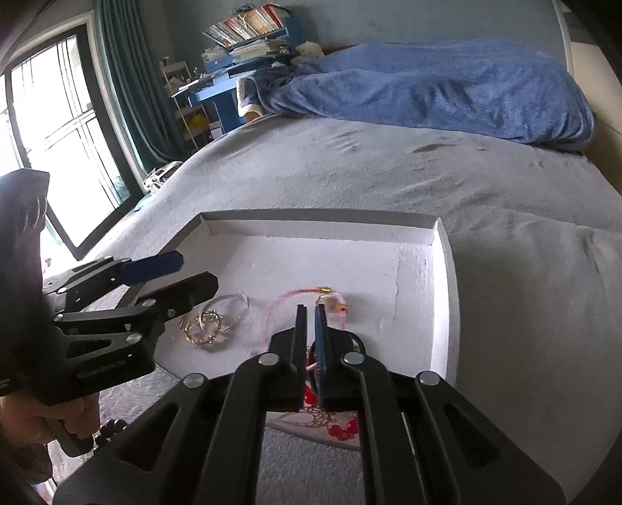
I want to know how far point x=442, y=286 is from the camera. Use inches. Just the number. 6
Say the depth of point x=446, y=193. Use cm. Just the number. 29
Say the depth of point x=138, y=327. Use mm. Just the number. 94
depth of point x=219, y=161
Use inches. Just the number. 22
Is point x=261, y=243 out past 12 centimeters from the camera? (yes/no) Yes
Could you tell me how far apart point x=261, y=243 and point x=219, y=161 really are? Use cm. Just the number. 42
